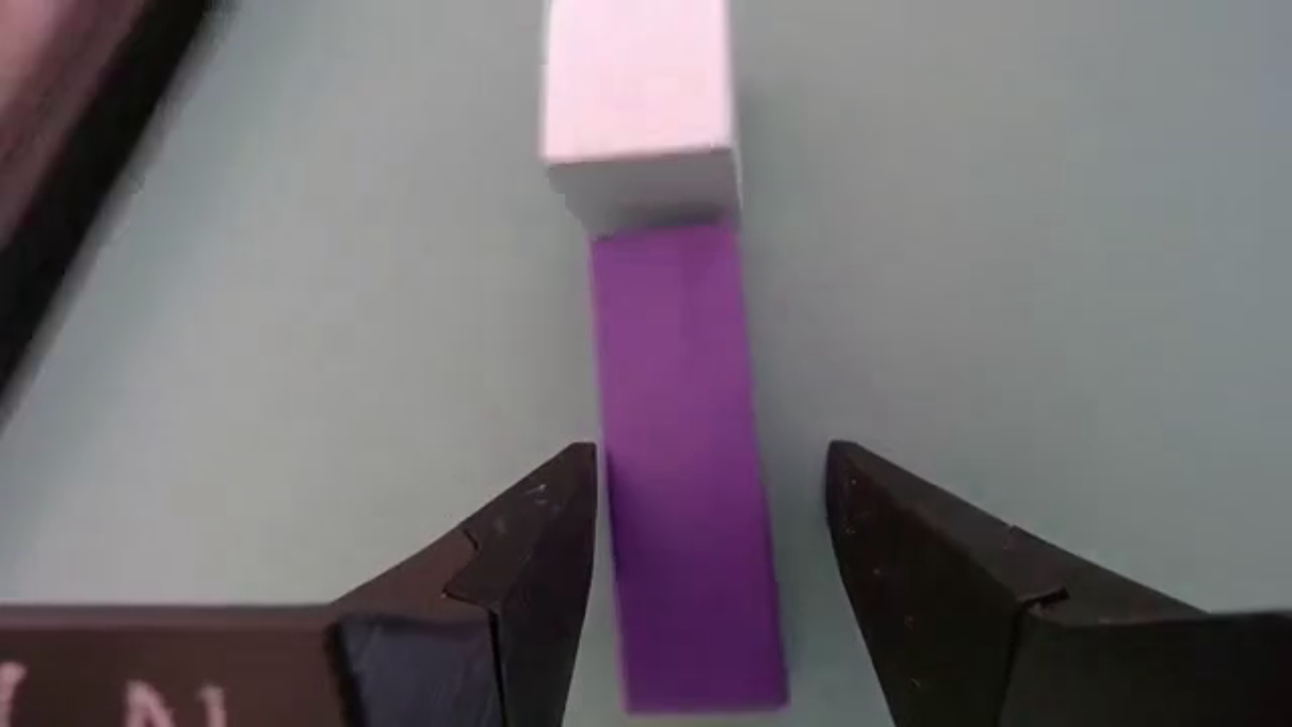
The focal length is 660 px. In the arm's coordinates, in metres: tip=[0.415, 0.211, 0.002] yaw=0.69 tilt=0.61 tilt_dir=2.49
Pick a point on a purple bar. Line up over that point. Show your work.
Purple bar: at (687, 505)
Spot straight below the gripper: (711, 483)
Error right in the image ≈ -0.003 m
Error up in the image ≈ -0.004 m
Image right, in the arm's axes = (cos(yaw), sin(yaw)) = (cos(0.69), sin(0.69)) = (0.771, 0.637)
Image up, in the arm's axes = (-sin(yaw), cos(yaw)) = (-0.637, 0.771)
Move = error right × image right + error up × image up = -0.003 × (0.771, 0.637) + (-0.004) × (-0.637, 0.771) = (0.000, -0.005) m
New position = tip + move = (0.415, 0.211) + (0.000, -0.005) = (0.415, 0.206) m
Length of the move = √(0.000² + (-0.005)²) = 0.005 m
Lined up before moving (within 0.02 m)? 0.005 < 0.02, so yes
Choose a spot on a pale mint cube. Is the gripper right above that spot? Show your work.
Pale mint cube: at (636, 101)
Spot straight below the gripper: (711, 483)
Error right in the image ≈ -0.007 m
Error up in the image ≈ 0.051 m
Image right, in the arm's axes = (cos(yaw), sin(yaw)) = (cos(0.69), sin(0.69)) = (0.771, 0.637)
Image up, in the arm's axes = (-sin(yaw), cos(yaw)) = (-0.637, 0.771)
Move = error right × image right + error up × image up = -0.007 × (0.771, 0.637) + 0.051 × (-0.637, 0.771) = (-0.038, 0.035) m
New position = tip + move = (0.415, 0.211) + (-0.038, 0.035) = (0.377, 0.246) m
Length of the move = √((-0.038)² + 0.035²) = 0.052 m
Lined up (within 0.02 m)? 0.052 ≥ 0.02, so no
